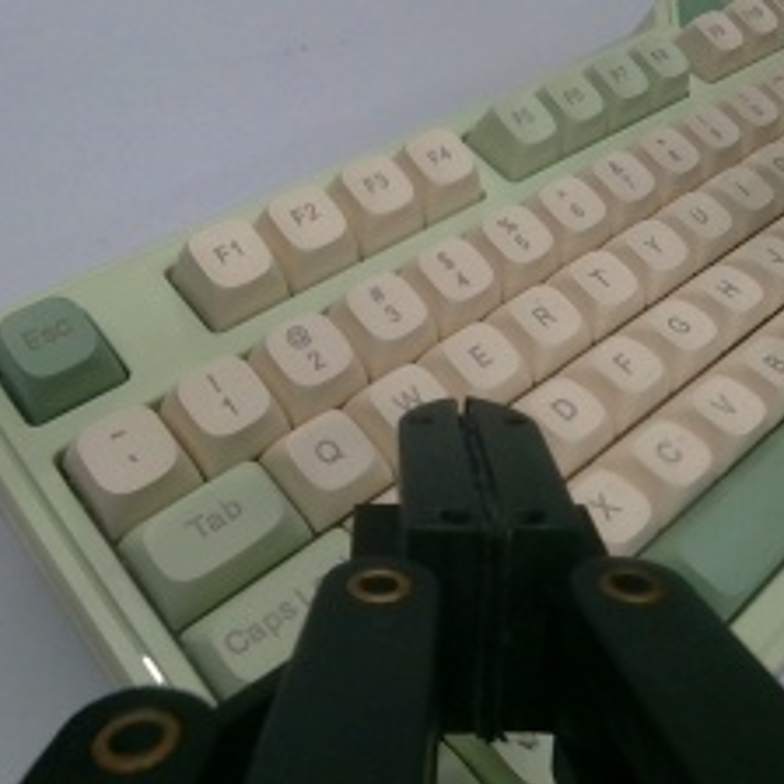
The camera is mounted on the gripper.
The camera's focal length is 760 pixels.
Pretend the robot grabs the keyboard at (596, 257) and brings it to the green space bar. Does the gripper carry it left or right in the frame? Right.
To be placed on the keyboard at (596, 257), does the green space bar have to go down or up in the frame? Up.
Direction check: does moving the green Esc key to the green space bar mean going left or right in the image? Right.
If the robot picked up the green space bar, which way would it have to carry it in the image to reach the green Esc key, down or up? Up.
